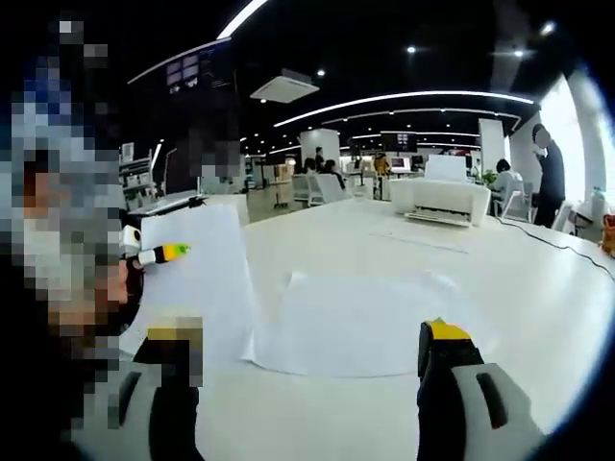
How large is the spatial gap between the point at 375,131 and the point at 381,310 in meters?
6.16

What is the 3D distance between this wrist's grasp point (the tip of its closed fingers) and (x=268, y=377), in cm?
10.7

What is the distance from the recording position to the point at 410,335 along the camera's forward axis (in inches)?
7.68

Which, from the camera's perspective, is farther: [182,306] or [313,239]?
[313,239]

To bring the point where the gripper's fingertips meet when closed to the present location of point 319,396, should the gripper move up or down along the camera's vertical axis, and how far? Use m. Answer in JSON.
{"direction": "down", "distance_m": 0.092}

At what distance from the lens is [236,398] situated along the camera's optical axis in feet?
0.44

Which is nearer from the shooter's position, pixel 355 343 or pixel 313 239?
pixel 355 343

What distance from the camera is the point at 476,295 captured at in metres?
0.23

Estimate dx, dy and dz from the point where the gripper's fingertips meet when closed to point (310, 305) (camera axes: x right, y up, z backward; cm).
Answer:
(-0.8, -4.9, -15.0)

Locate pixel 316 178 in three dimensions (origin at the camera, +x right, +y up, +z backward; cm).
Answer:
(7.2, 47.4, -169.7)

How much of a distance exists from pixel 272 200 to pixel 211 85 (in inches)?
193.03

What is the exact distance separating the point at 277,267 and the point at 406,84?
4.39m

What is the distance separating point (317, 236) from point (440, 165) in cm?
76.6

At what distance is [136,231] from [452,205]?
966mm

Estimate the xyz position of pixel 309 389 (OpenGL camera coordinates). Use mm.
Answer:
(2, -145, -147)

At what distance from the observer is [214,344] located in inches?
7.97

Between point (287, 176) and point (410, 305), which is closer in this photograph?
point (410, 305)

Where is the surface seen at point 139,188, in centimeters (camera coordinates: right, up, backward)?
(-369.6, 97.9, -321.7)

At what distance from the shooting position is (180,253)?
0.971ft

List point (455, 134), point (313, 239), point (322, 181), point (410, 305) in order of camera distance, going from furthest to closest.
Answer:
point (455, 134)
point (322, 181)
point (313, 239)
point (410, 305)

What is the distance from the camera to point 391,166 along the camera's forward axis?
9.882 ft

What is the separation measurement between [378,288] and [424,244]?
24.6 centimetres

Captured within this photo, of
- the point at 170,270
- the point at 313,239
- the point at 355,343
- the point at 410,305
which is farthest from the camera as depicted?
the point at 313,239

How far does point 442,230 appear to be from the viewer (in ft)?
1.80

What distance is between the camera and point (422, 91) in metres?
2.76

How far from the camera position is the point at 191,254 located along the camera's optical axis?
1.011 feet

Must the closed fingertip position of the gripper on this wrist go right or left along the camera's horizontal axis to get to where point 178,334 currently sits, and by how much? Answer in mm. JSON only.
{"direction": "left", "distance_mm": 72}
